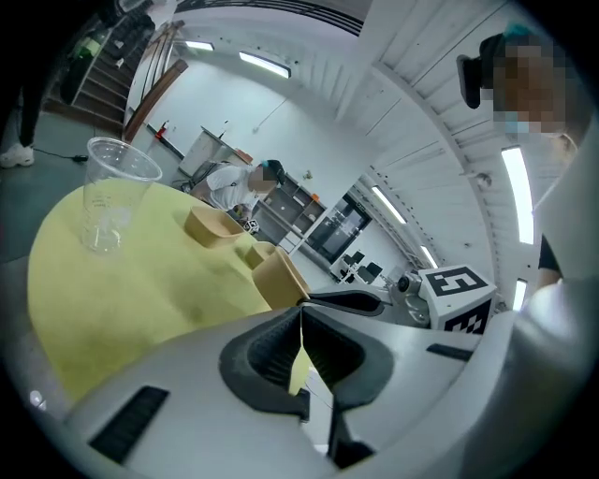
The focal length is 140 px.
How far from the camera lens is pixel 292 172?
2162 mm

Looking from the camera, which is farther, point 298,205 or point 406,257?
point 406,257

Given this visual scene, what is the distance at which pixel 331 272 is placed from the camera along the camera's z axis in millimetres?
4628

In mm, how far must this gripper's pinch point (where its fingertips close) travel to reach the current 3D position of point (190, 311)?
169

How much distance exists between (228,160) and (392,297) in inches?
86.86

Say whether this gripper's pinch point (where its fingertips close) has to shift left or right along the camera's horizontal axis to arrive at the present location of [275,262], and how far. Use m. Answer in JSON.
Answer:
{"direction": "left", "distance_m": 0.035}

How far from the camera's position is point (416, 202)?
8.244ft

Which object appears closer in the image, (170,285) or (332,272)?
(170,285)

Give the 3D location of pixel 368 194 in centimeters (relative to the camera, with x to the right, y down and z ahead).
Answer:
(190.8, -123.0, 359.2)

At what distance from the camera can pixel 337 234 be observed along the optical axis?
4.489 metres

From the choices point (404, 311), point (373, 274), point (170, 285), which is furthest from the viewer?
point (373, 274)

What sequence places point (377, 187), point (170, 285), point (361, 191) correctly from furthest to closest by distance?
1. point (361, 191)
2. point (377, 187)
3. point (170, 285)

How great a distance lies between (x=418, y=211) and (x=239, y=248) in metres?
3.744

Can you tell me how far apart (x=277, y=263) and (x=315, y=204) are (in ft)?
7.154

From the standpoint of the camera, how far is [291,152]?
210.9 centimetres

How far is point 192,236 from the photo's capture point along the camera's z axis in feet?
0.916

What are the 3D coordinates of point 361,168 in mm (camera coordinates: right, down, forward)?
(1083, -1211, 2193)

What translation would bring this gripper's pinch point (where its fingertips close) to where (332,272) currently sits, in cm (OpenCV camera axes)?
(111.9, 111.1, 451.9)

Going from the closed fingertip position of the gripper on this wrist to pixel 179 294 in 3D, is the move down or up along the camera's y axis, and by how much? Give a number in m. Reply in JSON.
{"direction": "down", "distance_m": 0.026}

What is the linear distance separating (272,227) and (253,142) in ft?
4.952

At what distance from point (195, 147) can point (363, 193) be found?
4023mm

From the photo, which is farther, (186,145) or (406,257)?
(406,257)

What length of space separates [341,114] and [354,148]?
2.004 feet

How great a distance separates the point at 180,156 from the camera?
2.040 meters

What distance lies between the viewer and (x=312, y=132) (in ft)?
6.745

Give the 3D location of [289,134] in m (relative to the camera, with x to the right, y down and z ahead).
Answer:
(-0.163, -1.755, 2.056)

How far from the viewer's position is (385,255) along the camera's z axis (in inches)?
168.89
